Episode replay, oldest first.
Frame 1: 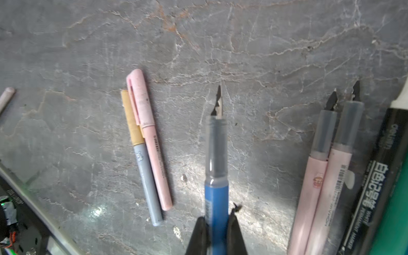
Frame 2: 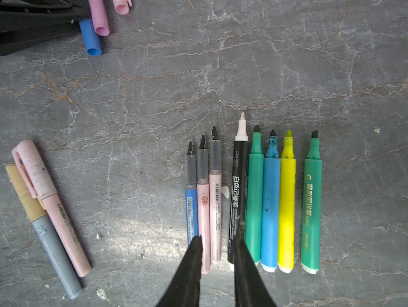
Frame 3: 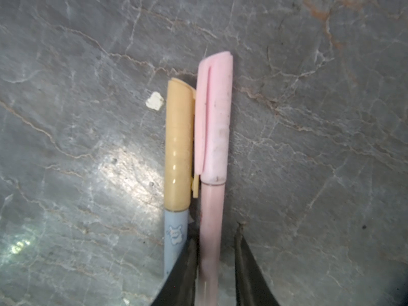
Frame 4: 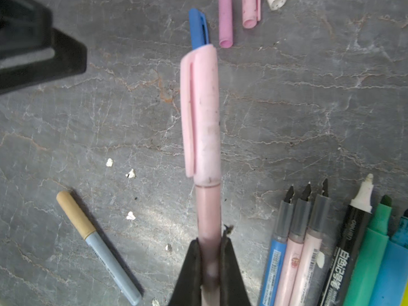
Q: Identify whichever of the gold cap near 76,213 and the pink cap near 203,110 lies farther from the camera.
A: the gold cap
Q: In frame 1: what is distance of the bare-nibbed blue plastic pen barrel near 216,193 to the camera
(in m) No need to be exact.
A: 0.08 metres
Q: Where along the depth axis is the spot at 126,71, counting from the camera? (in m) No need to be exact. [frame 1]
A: 0.21 metres
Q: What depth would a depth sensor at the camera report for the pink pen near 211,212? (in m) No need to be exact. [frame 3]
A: 0.09 metres
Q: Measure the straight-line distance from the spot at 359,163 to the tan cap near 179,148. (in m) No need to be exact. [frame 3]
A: 0.10 metres
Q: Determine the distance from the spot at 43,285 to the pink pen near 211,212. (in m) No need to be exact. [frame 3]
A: 0.11 metres
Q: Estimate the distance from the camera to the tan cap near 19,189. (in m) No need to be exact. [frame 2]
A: 0.18 metres
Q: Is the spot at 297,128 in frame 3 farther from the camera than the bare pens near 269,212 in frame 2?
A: nope
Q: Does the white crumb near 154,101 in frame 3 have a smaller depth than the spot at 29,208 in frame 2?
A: yep
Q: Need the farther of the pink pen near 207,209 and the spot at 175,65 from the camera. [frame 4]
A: the spot at 175,65
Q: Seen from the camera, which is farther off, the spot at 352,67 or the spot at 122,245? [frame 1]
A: the spot at 122,245
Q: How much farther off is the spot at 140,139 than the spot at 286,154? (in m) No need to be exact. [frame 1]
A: 0.05 metres
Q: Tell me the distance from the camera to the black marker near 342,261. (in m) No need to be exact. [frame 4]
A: 0.14 metres
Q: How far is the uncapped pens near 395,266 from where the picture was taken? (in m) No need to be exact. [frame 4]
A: 0.13 metres
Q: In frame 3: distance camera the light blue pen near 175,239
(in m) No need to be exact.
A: 0.09 metres
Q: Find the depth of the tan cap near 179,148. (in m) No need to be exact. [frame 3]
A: 0.08 metres
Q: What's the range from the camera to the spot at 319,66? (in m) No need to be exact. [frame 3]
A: 0.08 metres
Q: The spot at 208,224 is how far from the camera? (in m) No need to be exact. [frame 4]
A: 0.09 metres
